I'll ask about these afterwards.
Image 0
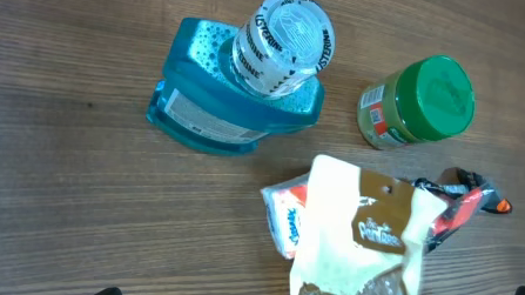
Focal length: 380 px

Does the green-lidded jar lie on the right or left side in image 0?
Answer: right
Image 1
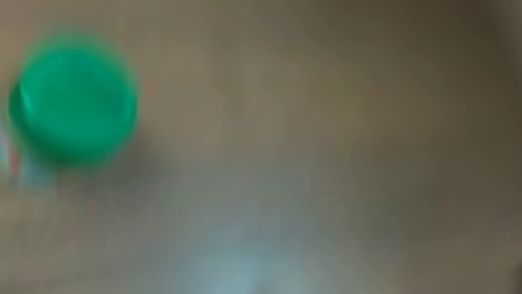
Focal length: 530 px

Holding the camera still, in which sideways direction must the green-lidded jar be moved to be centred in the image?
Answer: right
